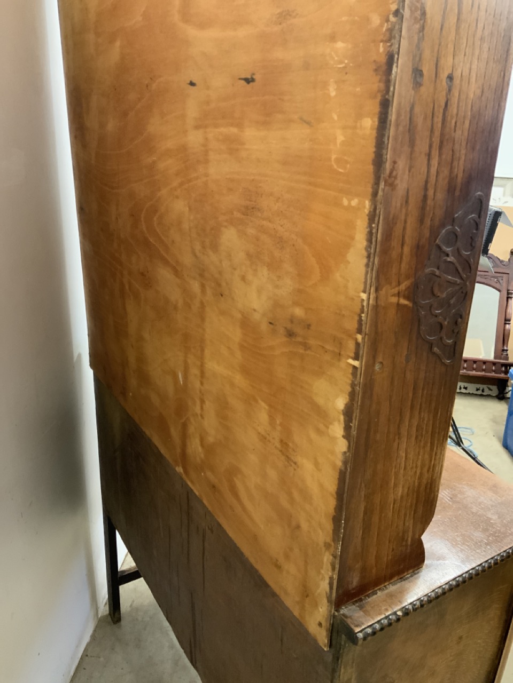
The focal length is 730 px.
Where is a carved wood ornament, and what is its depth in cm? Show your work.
Pixel: (449, 280)
Edge pixels: (433, 351), (478, 192)
Apparent size = sqrt((478 - 433)^2 + (351 - 192)^2) = 165 px
Real size: about 22.0 cm
Depth = focal length * real size / apparent size = 730 * 22.0 / 165 = 97.3 cm
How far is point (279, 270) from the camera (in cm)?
100.8
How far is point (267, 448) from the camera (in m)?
1.081
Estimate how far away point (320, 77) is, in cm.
93.0
